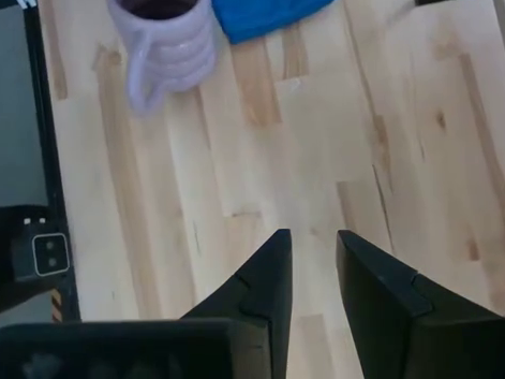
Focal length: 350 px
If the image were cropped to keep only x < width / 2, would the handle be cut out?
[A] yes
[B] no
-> B
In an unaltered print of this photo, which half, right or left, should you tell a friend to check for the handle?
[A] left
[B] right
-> A
